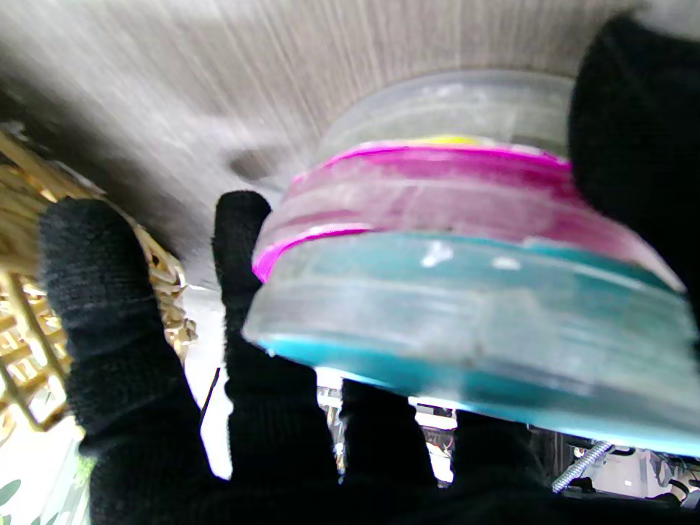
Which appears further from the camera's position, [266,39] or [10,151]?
[10,151]

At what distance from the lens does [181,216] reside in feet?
0.50

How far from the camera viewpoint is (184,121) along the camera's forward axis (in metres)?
0.10

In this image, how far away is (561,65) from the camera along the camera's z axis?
6.4 cm

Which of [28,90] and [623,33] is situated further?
[28,90]

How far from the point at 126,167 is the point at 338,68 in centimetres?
8.4

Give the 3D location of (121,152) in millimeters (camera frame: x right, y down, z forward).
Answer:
(-67, -32, 117)

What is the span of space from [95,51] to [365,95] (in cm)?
5.7

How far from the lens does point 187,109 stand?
0.09 meters

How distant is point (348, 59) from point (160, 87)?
0.04 m

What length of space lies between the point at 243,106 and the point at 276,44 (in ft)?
0.07

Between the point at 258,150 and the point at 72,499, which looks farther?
the point at 72,499

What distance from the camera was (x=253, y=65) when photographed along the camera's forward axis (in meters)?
0.08

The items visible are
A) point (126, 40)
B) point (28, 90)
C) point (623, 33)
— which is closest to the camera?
point (623, 33)

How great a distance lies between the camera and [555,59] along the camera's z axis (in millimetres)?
64

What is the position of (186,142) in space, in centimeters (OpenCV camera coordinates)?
(-4.4, -3.2, 10.6)

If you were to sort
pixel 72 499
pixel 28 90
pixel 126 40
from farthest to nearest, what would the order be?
pixel 72 499 → pixel 28 90 → pixel 126 40

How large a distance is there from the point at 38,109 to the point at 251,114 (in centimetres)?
6.1

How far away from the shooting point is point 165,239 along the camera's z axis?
7.00 inches

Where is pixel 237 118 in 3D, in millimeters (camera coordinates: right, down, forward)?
(-26, -34, 94)

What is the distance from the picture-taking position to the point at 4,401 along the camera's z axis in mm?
95

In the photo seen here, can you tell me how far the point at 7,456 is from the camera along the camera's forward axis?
0.58m

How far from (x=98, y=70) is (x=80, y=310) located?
5.3cm
